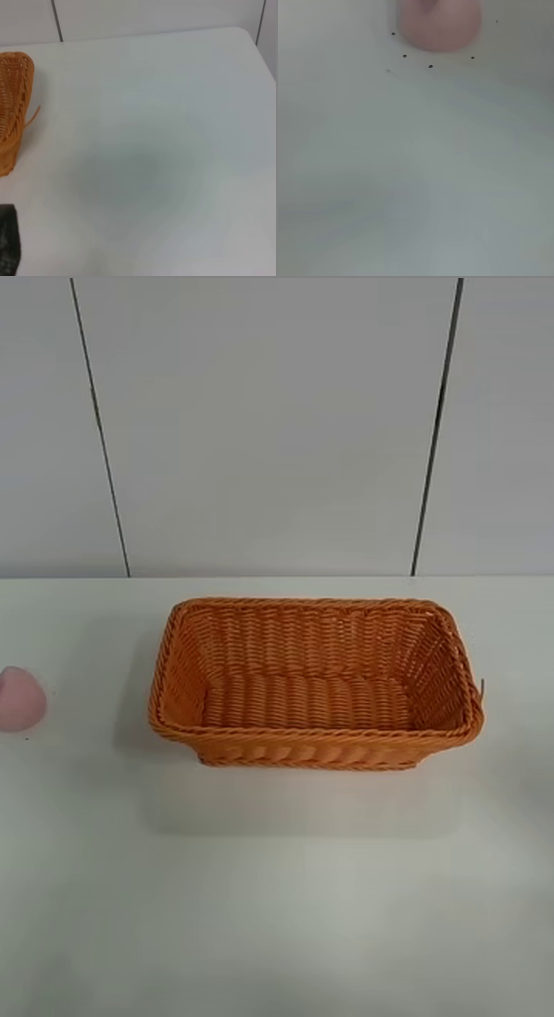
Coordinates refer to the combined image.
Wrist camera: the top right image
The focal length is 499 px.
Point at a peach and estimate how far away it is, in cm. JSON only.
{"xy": [439, 4], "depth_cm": 43.9}
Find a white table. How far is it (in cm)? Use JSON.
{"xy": [455, 191], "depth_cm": 37.6}
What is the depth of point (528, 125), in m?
0.405
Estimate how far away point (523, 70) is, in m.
0.434
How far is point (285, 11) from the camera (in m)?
0.477
